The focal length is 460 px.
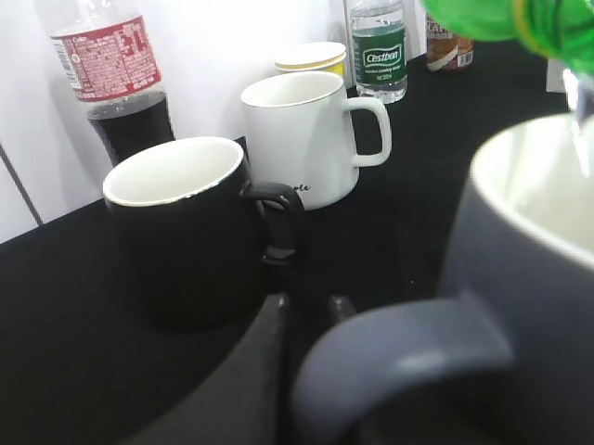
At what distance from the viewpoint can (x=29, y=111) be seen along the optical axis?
368mm

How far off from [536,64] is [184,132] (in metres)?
0.412

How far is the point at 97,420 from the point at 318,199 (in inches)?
7.92

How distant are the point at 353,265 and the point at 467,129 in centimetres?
21.5

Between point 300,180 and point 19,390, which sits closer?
point 19,390

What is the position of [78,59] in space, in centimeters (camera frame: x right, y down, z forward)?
(-14.2, -9.6, 29.9)

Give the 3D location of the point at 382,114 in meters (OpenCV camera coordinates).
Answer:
(0.064, -0.069, 0.341)

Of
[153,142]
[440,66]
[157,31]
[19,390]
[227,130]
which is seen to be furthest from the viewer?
[440,66]

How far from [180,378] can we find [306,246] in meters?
0.096

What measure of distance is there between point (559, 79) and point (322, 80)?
0.259m

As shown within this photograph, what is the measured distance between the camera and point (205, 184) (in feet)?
0.929

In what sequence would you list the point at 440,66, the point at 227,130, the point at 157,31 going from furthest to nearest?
the point at 440,66
the point at 227,130
the point at 157,31

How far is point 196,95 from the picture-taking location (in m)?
0.460

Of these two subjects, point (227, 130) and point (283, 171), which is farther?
point (227, 130)

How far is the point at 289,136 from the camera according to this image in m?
0.333

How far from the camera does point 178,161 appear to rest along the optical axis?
288 millimetres

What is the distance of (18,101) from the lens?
1.184 ft

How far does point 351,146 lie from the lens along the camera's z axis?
36.1cm

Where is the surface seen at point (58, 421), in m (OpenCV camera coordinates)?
(-0.116, 0.104, 0.224)

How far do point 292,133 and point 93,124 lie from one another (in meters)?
0.144

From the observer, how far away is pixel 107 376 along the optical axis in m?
0.243

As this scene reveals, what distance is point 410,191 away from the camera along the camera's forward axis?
35.0 cm

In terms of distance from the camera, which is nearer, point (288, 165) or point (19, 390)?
point (19, 390)
